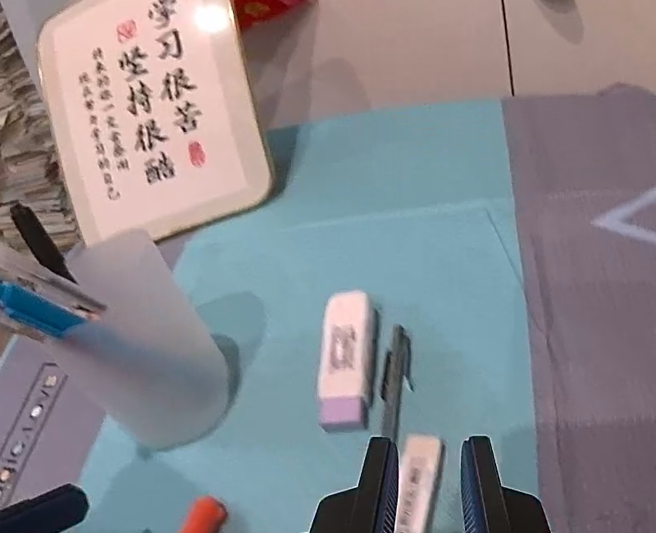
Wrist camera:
Seen from the camera, of point <50, 96> and the white eraser near <416, 503> the further one is point <50, 96>.
Seen from the camera, point <472, 271> lies at a depth of 11.1 in.
From where the picture was taken, point <354, 416> is about 8.8 in away.
Seen from the camera, point <165, 437> lies at a depth of 9.7 in.
